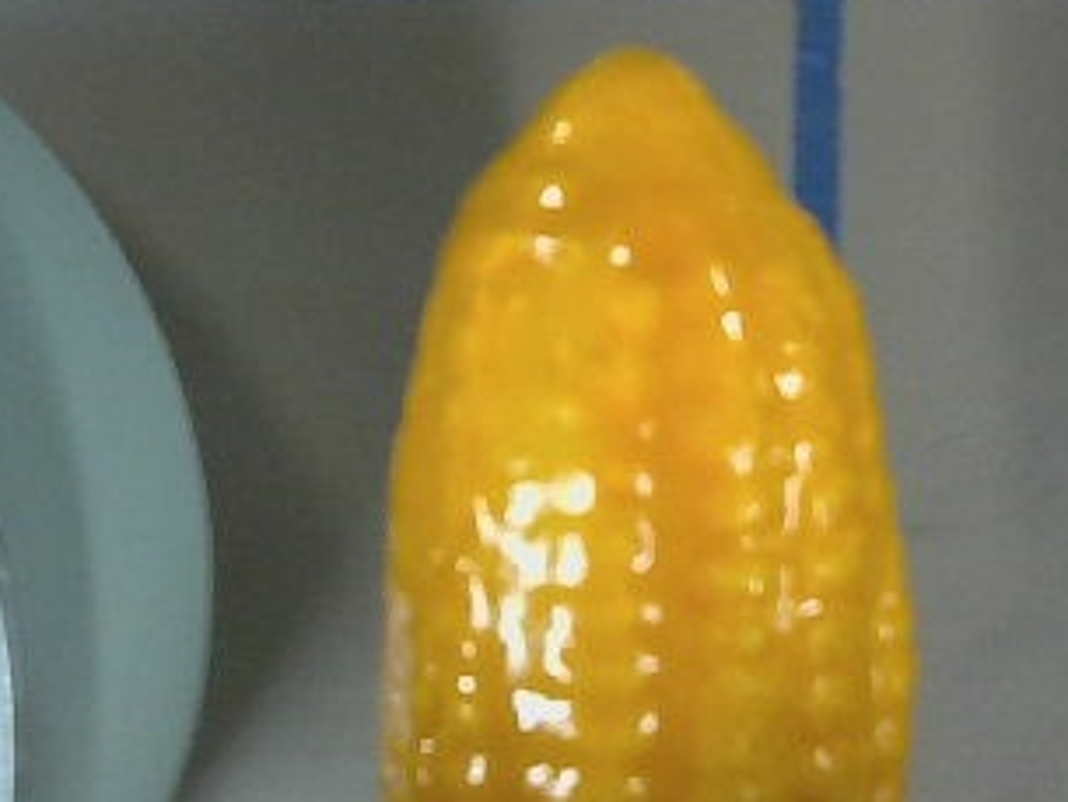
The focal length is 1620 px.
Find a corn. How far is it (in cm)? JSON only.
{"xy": [649, 618], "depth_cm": 12.3}
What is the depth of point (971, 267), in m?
0.340
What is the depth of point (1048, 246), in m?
0.340
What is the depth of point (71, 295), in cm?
27.7
